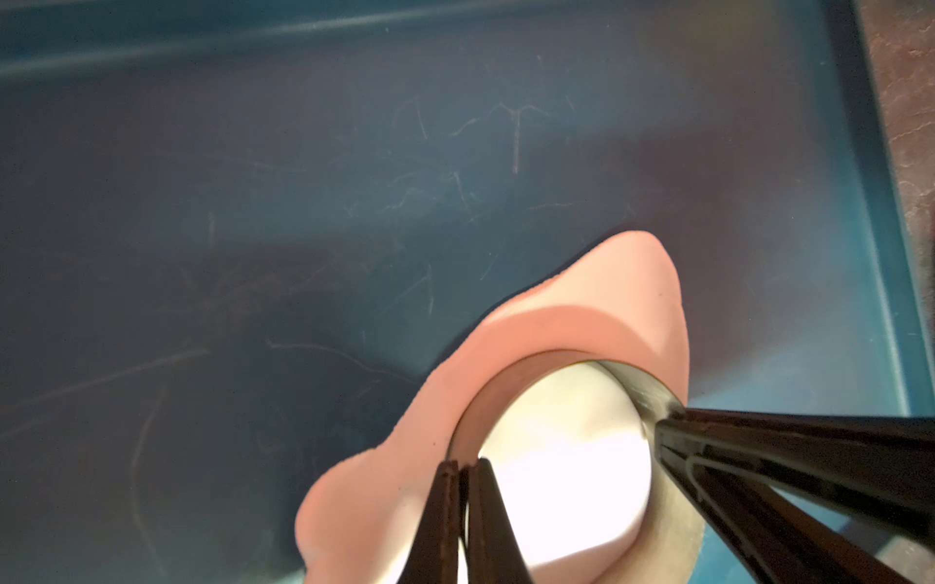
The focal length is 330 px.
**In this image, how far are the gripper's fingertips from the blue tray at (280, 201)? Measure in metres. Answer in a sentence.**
The separation between the fingertips and the blue tray measures 0.090 m.

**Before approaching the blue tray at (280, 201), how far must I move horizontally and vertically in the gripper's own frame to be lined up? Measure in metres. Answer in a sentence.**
The in-plane displacement from the gripper axis to the blue tray at (280, 201) amounts to 0.052 m left and 0.067 m up.

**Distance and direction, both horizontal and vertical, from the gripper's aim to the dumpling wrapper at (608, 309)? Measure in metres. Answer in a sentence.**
To center the dumpling wrapper at (608, 309) on the tool axis, the gripper moves 0.051 m right and 0.030 m up.

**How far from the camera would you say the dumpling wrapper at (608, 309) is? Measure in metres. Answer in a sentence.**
In camera coordinates, the dumpling wrapper at (608, 309) has a depth of 0.116 m.

